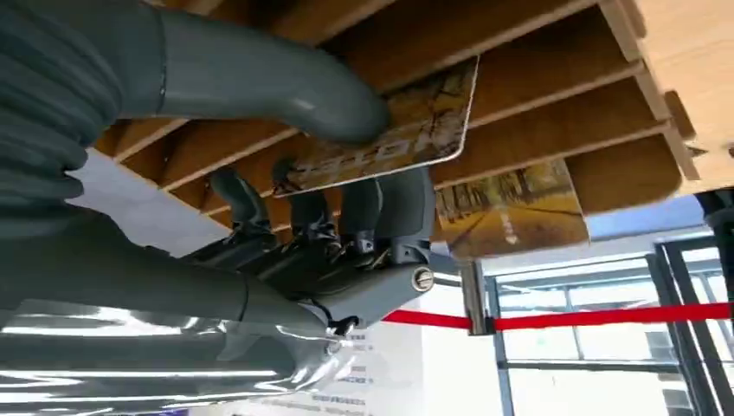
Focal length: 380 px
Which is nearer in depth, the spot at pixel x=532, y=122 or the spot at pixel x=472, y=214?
the spot at pixel x=532, y=122
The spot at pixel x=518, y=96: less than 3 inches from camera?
nope
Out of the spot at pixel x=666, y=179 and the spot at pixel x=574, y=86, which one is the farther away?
the spot at pixel x=666, y=179
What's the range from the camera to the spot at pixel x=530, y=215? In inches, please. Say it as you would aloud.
seven inches
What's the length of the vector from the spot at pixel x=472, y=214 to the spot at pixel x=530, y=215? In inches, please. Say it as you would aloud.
one inch
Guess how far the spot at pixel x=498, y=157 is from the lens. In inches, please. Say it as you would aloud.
six inches
